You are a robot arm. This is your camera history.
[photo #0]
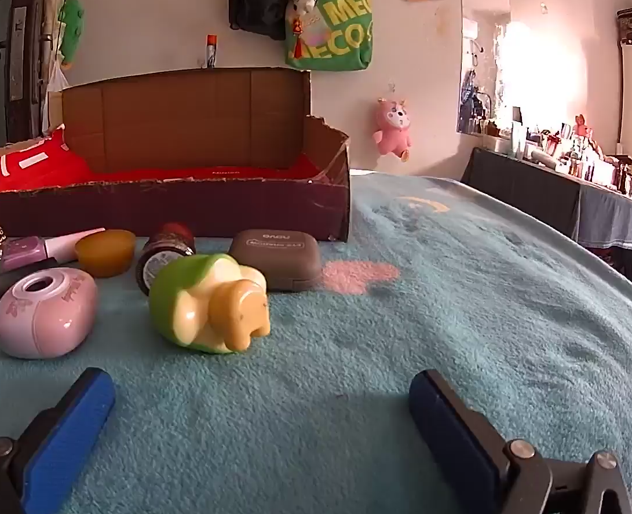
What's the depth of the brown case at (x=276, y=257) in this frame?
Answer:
0.175 meters
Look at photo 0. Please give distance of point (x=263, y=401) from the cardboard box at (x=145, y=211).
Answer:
0.165 meters
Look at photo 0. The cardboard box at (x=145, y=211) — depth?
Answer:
0.215 meters
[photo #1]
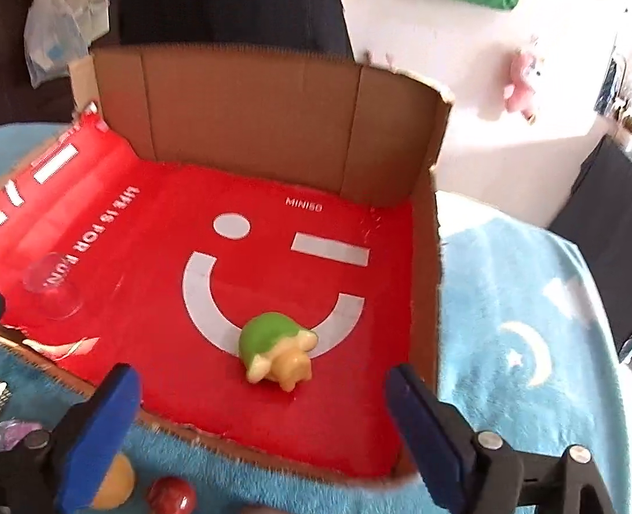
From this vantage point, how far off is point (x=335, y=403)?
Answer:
0.209 meters
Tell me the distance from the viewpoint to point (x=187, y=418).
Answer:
0.185 meters
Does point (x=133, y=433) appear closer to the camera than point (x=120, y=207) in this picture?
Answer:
yes
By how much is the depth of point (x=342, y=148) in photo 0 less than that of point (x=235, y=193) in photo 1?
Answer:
0.128 meters
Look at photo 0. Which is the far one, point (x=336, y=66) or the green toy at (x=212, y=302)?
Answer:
point (x=336, y=66)
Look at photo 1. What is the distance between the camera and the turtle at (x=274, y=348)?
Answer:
0.194 meters
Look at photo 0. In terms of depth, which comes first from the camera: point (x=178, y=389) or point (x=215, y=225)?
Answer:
point (x=178, y=389)
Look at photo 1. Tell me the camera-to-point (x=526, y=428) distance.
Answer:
0.210 meters
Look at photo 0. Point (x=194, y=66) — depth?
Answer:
1.185 meters
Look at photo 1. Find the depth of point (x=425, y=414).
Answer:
0.084 meters
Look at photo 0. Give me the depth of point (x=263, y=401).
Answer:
0.106 meters
